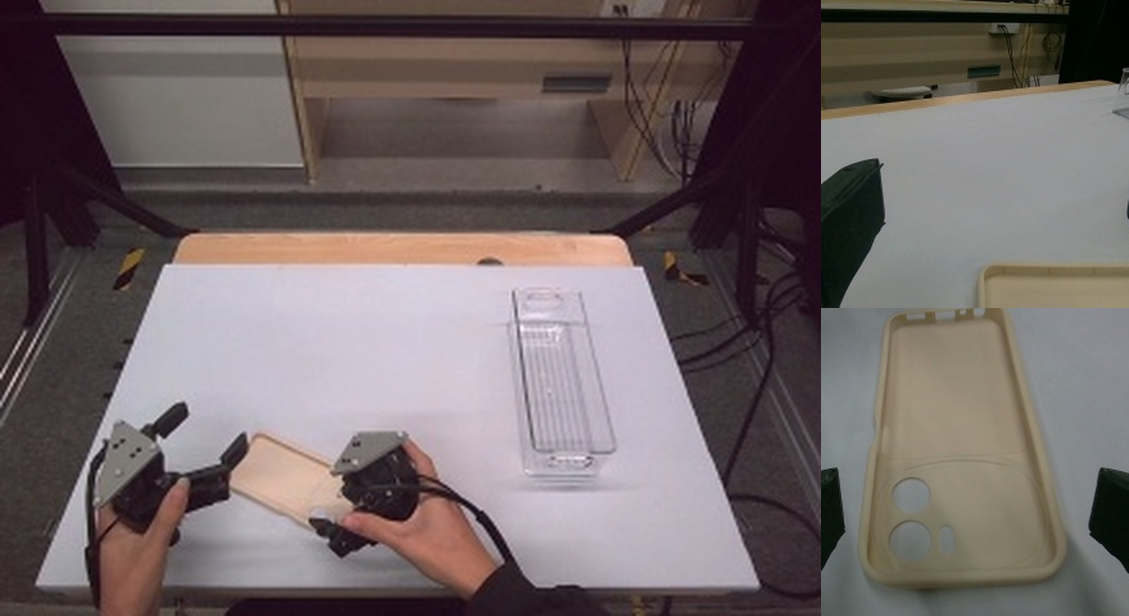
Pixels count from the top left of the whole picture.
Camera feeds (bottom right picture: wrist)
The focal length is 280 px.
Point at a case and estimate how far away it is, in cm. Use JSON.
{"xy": [957, 424], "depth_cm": 14.9}
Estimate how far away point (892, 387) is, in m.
0.167
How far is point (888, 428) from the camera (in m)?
0.152
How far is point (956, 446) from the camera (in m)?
0.143
